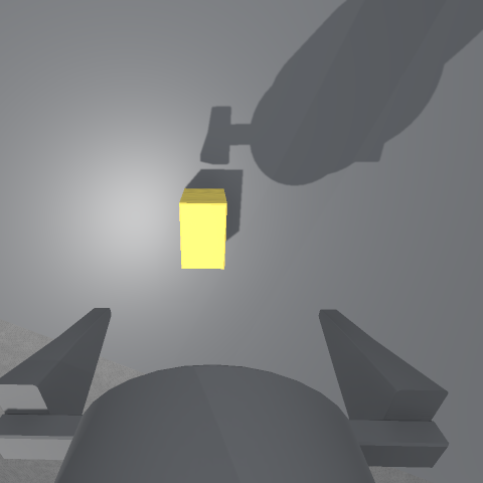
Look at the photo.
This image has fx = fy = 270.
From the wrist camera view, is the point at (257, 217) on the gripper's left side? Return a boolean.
false
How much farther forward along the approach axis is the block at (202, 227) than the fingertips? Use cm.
Estimated 8.6 centimetres.
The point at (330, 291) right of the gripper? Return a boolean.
true
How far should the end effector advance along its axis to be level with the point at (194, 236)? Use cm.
Estimated 8.6 centimetres.
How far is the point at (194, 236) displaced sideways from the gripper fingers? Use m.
0.014 metres left.
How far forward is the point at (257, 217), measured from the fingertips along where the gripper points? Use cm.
About 13.2 centimetres along the axis.
